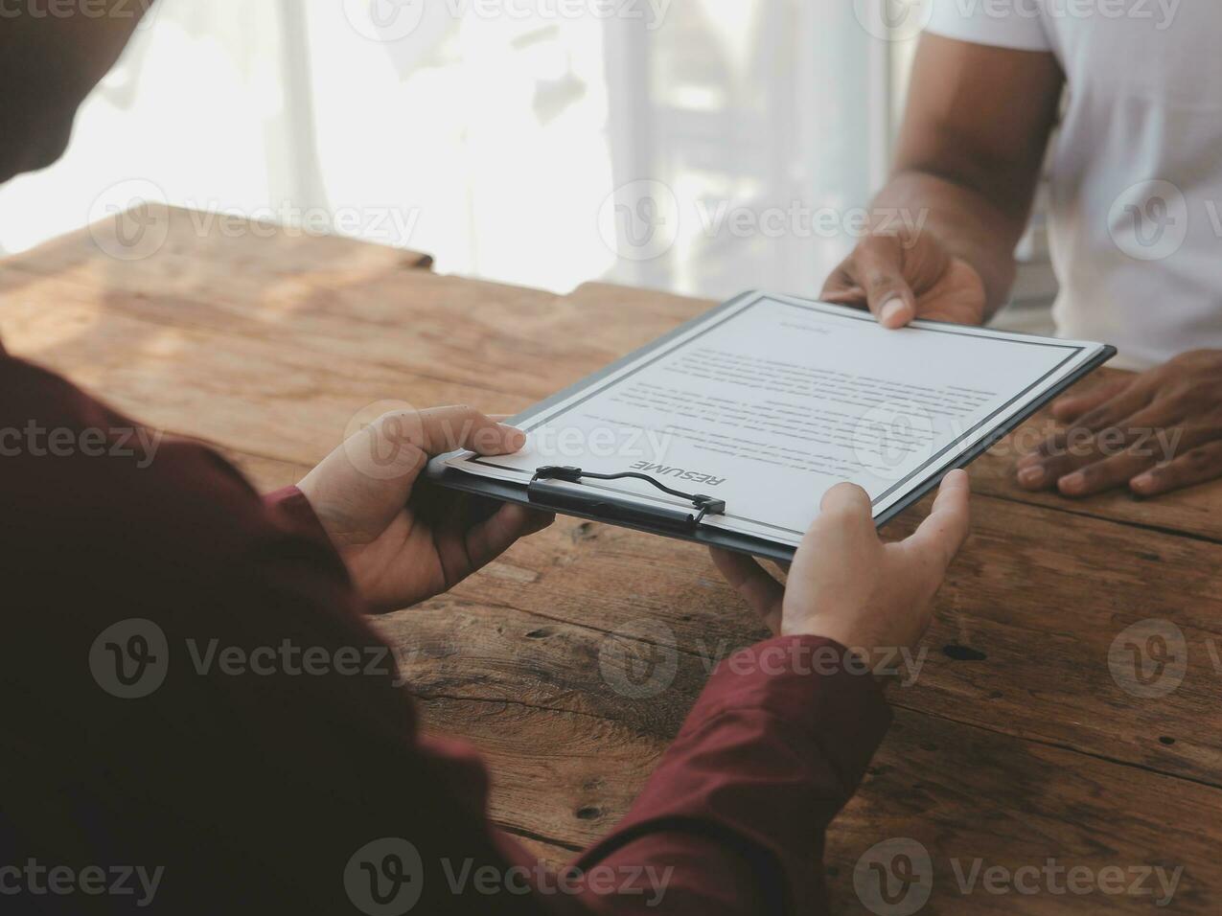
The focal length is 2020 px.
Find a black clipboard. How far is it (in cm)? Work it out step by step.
Location: (683, 501)
Edge pixels: (430, 479), (1112, 354)
Size in pixels = √((1112 - 430)² + (479 - 354)²) = 693 px
True size ≈ 34.5 cm
Depth = focal length · true size / size in pixels = 2020 · 34.5 / 693 = 100.6 cm
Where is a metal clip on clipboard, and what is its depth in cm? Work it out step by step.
Location: (617, 506)
Edge pixels: (528, 485), (722, 515)
Size in pixels = √((722 - 528)² + (515 - 485)²) = 196 px
True size ≈ 9.7 cm
Depth = focal length · true size / size in pixels = 2020 · 9.7 / 196 = 100.0 cm
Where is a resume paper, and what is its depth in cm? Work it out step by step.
Location: (786, 411)
Edge pixels: (454, 462), (1102, 354)
Size in pixels = √((1102 - 454)² + (462 - 354)²) = 657 px
True size ≈ 36.2 cm
Depth = focal length · true size / size in pixels = 2020 · 36.2 / 657 = 111.3 cm
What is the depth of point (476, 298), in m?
1.491
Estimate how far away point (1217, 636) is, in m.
1.053
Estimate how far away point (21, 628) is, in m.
0.763
